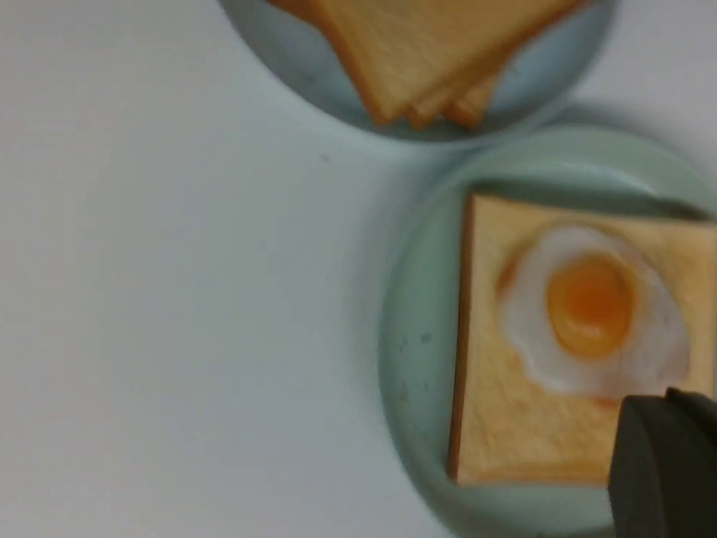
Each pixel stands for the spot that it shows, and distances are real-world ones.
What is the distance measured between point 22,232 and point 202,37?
0.354 feet

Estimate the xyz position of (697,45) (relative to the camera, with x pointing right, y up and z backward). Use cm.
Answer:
(16.7, 11.0, -32.5)

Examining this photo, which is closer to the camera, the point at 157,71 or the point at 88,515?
the point at 88,515

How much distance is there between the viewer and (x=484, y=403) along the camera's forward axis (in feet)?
0.871

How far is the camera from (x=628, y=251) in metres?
0.283

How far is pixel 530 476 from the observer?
0.875 feet

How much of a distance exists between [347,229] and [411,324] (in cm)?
4.9

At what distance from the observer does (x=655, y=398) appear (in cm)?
11.0

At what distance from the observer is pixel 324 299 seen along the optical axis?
28.4 cm

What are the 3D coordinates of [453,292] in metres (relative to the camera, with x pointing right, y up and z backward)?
(0.041, -0.010, -0.288)

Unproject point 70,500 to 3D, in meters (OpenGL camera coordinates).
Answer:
(-0.107, -0.087, -0.260)

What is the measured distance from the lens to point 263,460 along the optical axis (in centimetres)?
27.2

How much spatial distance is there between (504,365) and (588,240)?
0.211ft

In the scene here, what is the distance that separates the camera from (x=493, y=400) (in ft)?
0.874

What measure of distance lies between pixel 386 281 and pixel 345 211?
39 millimetres

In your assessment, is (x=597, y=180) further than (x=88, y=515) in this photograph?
Yes

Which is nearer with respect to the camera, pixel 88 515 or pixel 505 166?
pixel 88 515

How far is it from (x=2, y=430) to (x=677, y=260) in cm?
27.9

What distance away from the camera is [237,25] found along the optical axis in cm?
28.2

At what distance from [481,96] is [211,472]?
0.189 metres

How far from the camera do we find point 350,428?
27.9 centimetres
